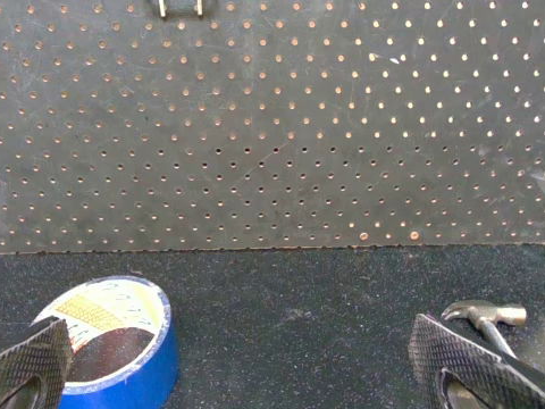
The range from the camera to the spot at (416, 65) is 318 millimetres.
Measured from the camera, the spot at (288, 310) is 307 millimetres away.
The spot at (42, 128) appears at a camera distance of 310 millimetres.
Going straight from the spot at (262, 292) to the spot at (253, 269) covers 32 millimetres.
